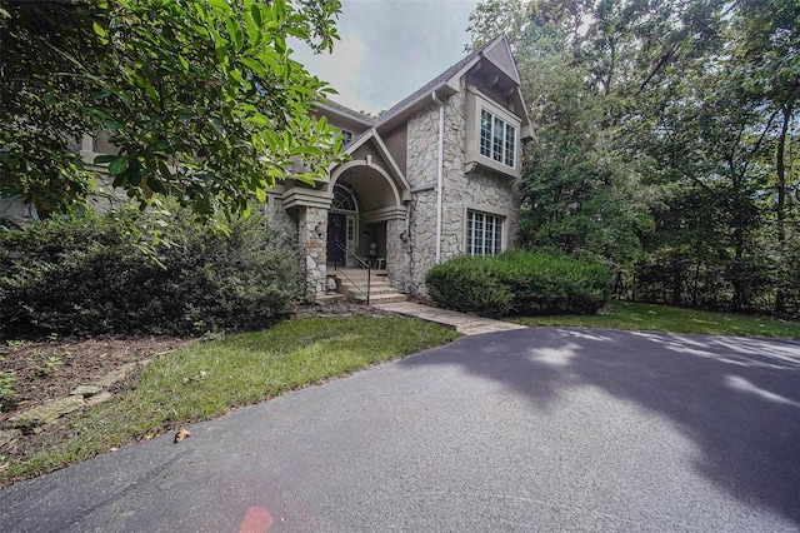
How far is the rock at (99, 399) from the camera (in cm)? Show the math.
Edges: (85, 404), (112, 393)
Actual size ≈ 27.8 cm
Apparent size = √((112 - 85)² + (404 - 393)²) = 29 px
Focal length ≈ 300 px
Depth = focal length × actual size / apparent size = 300 × 27.8 / 29 = 287.6 cm
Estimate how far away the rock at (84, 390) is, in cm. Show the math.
Edges: (70, 391), (101, 391)
Actual size ≈ 29.7 cm
Apparent size = 101 - 70 = 31 px
Depth = focal length × actual size / apparent size = 300 × 29.7 / 31 = 287.4 cm
